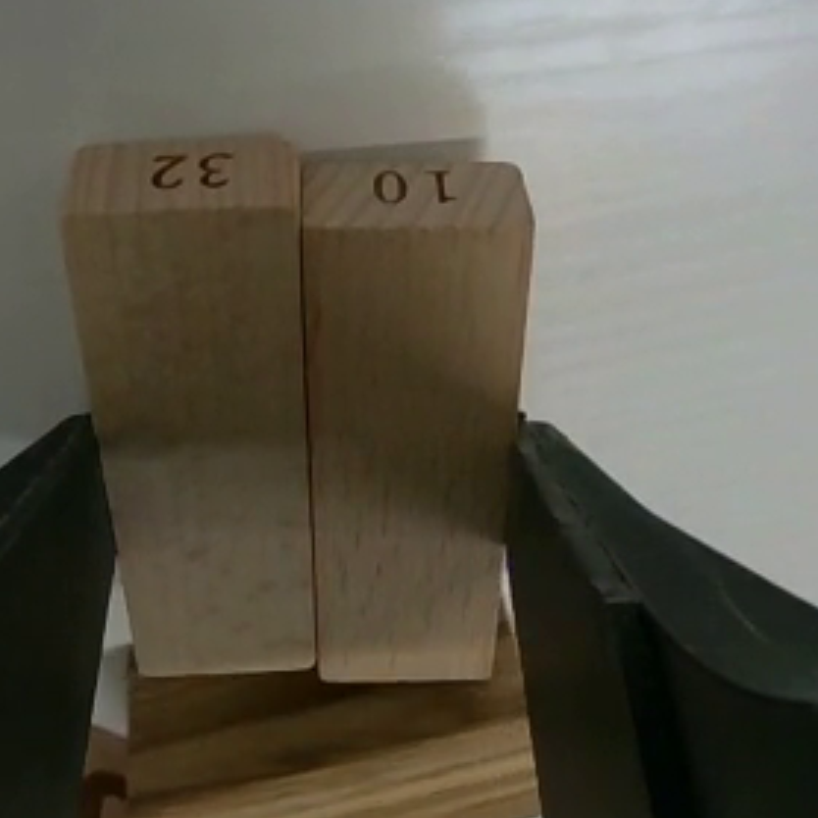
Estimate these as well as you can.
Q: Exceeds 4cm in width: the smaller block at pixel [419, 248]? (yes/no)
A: No
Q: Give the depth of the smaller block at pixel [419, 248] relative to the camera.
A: About 12.2cm
